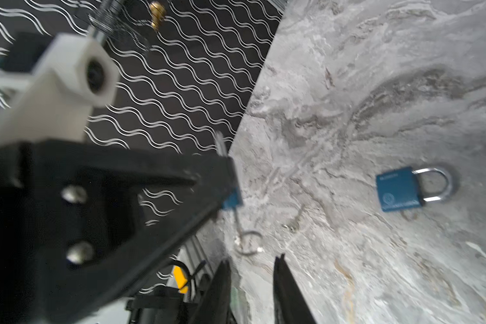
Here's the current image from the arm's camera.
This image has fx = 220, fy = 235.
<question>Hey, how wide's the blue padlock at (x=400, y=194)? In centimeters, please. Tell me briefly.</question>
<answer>Approximately 3.4 cm.</answer>
